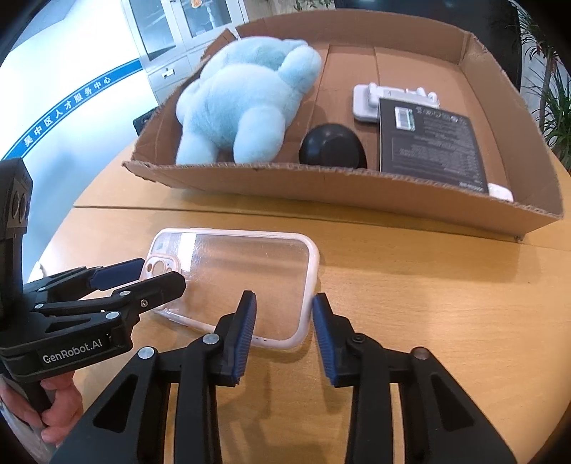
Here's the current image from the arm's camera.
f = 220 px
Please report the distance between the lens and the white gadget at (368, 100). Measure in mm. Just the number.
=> 189
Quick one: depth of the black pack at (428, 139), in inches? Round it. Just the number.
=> 5
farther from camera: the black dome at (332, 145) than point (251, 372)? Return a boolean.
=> True
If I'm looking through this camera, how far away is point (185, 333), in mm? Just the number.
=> 149
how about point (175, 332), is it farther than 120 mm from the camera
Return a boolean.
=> True
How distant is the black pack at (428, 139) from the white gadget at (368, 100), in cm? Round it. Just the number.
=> 9
